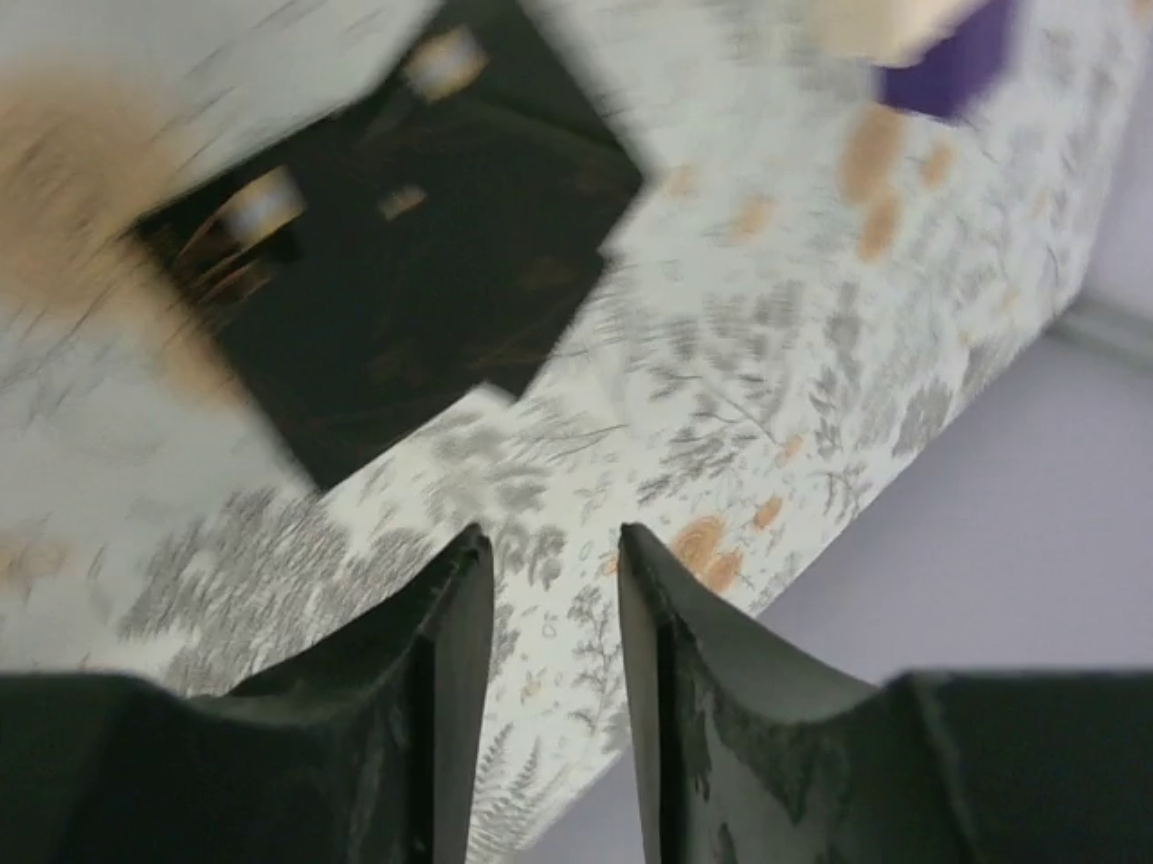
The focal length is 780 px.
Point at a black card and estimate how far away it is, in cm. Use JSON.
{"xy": [384, 261], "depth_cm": 18.7}
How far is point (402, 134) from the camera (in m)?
0.174
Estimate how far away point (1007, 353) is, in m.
0.496
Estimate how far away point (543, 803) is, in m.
0.389
